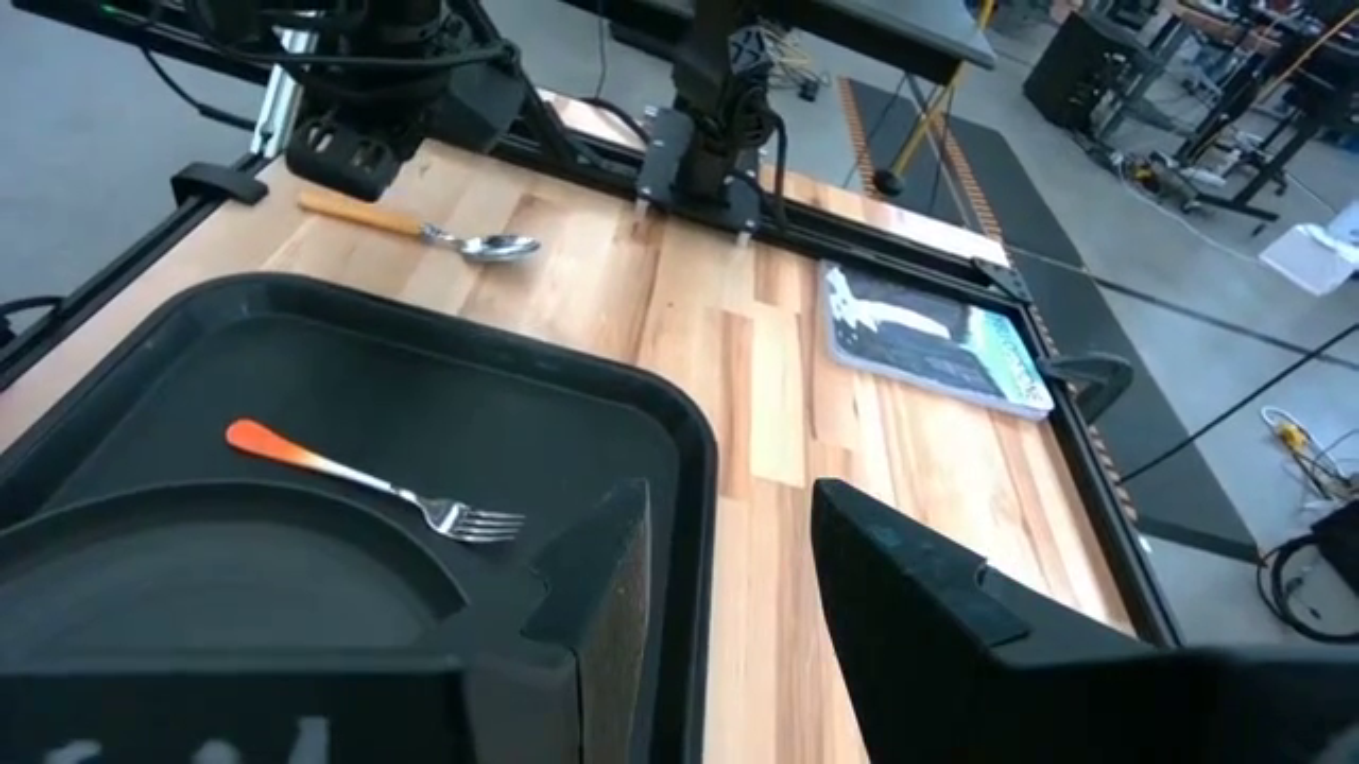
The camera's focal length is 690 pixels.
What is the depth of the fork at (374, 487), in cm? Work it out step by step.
True size ≈ 16.8 cm
Edge pixels: (225, 435), (513, 536)
Apparent size = √((513 − 225)² + (536 − 435)²) = 305 px
Depth = focal length × true size ÷ apparent size = 690 × 16.8 ÷ 305 = 38.0 cm
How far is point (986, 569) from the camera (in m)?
0.073
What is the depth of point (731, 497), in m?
0.458
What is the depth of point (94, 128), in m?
1.923
